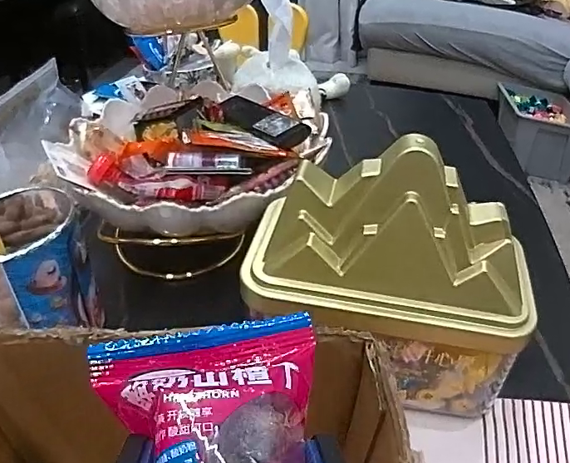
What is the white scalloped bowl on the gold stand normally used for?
Serving snacks or sweets
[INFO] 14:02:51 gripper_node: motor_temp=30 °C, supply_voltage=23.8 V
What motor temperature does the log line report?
The log line reports a motor temperature of 30 °C.
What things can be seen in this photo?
There is a pink and blue snack packet, a cardboard box, a container with a gold mountain-shaped lid, a scalloped bowl of wrapped snacks, a blue tub, a dark table and a grey sofa.
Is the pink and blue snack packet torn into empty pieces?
No, it's not.
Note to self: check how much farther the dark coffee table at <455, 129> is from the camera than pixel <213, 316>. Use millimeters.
The dark coffee table at <455, 129> is farther by 366 mm.
